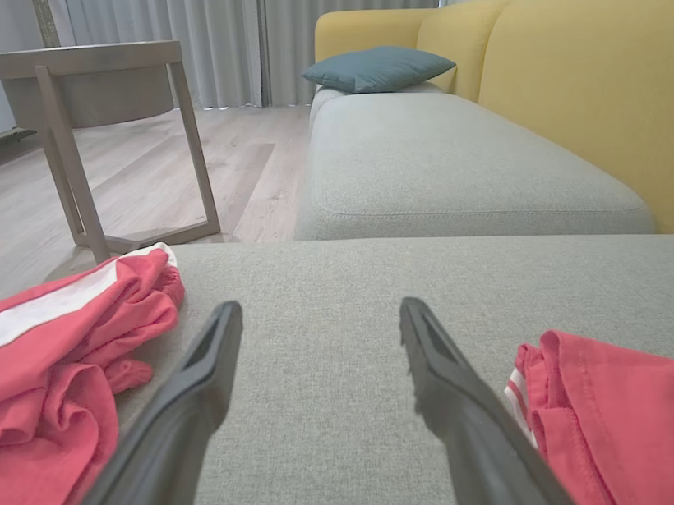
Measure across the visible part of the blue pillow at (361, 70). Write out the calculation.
Actual size: about 64.8 cm
Edges: (302, 73), (454, 66)
Size in pixels = sqrt((454 - 302)^2 + (73 - 66)^2) = 152 px
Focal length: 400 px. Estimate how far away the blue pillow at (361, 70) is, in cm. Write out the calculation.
Depth = focal length * actual size / size in pixels = 400 * 64.8 / 152 = 170.5 cm
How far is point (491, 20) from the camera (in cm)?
140.0
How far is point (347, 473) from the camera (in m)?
0.21
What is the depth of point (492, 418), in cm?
6.9
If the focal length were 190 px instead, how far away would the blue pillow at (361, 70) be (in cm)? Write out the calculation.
Depth = focal length * actual size / size in pixels = 190 * 64.8 / 152 = 81.0 cm
